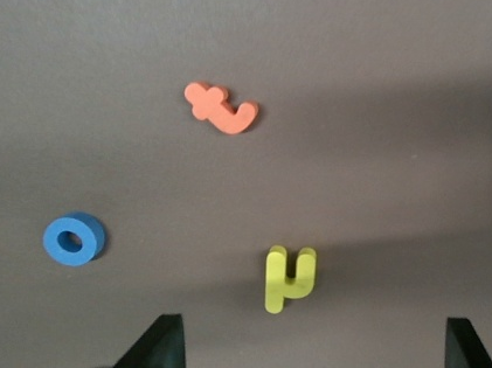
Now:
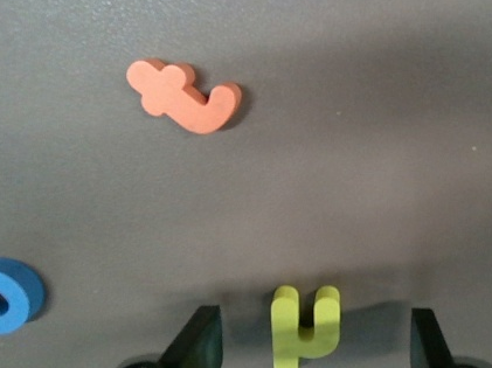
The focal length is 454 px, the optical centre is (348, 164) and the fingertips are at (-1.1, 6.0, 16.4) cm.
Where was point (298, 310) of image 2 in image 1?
[285, 262]
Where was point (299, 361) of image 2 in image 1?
[284, 300]
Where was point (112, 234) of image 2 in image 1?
[159, 200]
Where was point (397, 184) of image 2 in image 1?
[361, 178]
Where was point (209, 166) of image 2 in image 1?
[232, 156]
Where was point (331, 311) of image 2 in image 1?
[309, 265]
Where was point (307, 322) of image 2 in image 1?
[291, 273]
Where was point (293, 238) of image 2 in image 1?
[286, 211]
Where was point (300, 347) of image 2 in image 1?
[285, 289]
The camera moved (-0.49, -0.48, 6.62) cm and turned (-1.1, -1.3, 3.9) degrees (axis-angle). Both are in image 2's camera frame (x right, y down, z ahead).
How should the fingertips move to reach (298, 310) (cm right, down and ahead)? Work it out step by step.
Match in image 1: (285, 262)
Lens distortion: small
With the camera's turn undone = (285, 262) rotated by (1.1, 1.3, -3.9) degrees = (302, 256)
Disparity in y = 256 − 310 = -54 px
Pixels from centre = 256 − 164 = 92 px
Depth = (focal length × move down − pixels from centre × move ahead) ÷ disparity = (454 × (-0.48) − 92 × 6.62) ÷ (-54) = (-217.92 − 609.04) ÷ (-54) = -826.96 ÷ (-54) = 15.3 cm
Right of the camera = (x − centre x) × depth ÷ focal length = (298 − 348) × 15.3 ÷ 454 = -1.7 cm
Down from the camera = (y − centre y) × depth ÷ focal length = (310 − 164) × 15.3 ÷ 454 = 4.9 cm
From the fingertips = (right, down, depth) − fingertips = (-1.7, 4.9, 15.3) − (-1.1, 6.0, 16.4) = (-0.6, -1.1, -1.1) cm
Would the fingertips close on that exact spot? maybe
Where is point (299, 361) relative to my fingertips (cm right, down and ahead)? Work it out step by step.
Match in image 1: (284, 300)
Lens distortion: small
With the camera's turn undone = (284, 300) rotated by (1.1, 1.3, -3.9) degrees = (304, 294)
Disparity in y = 294 − 361 = -67 px
Pixels from centre = 294 − 164 = 130 px
Depth = (focal length × move down − pixels from centre × move ahead) ÷ disparity = (454 × (-0.48) − 130 × 6.62) ÷ (-67) = (-217.92 − 860.6) ÷ (-67) = -1078.52 ÷ (-67) = 16.1 cm
Right of the camera = (x − centre x) × depth ÷ focal length = (299 − 348) × 16.1 ÷ 454 = -1.7 cm
Down from the camera = (y − centre y) × depth ÷ focal length = (361 − 164) × 16.1 ÷ 454 = 7.0 cm
From the fingertips = (right, down, depth) − fingertips = (-1.7, 7.0, 16.1) − (-1.1, 6.0, 16.4) = (-0.6, 1.0, -0.3) cm
Would the fingertips close on that exact spot? maybe
